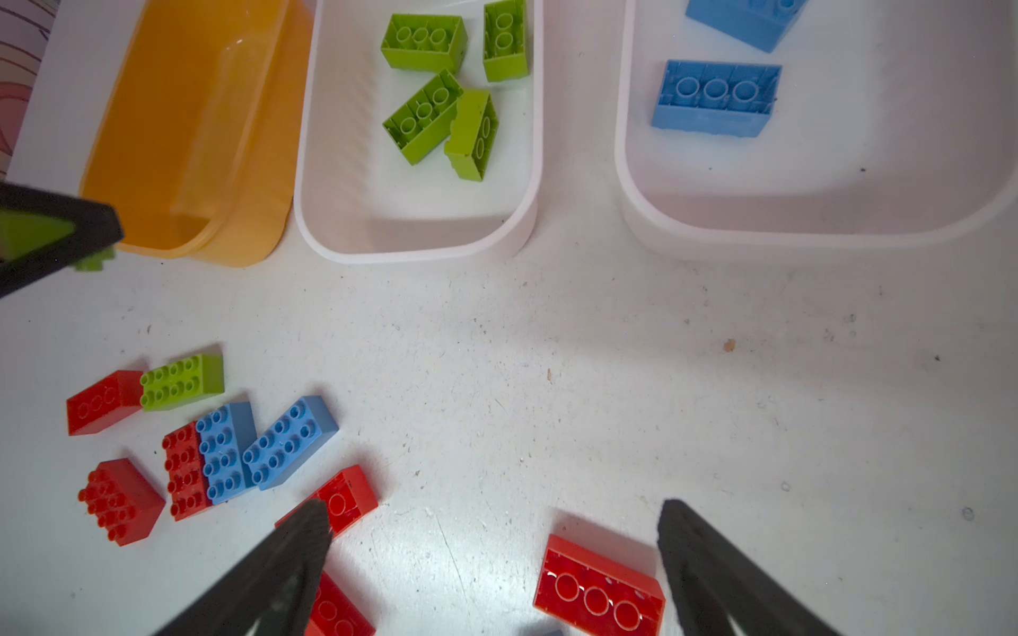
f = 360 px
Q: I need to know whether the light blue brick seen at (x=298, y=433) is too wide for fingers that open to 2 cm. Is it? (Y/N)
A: Y
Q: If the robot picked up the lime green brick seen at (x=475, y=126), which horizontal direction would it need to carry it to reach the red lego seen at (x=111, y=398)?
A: left
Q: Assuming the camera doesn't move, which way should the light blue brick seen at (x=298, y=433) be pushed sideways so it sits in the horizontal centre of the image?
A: right
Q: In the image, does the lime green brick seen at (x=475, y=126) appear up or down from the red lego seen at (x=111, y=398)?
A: up
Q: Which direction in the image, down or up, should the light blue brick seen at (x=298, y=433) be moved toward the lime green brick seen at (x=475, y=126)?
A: up
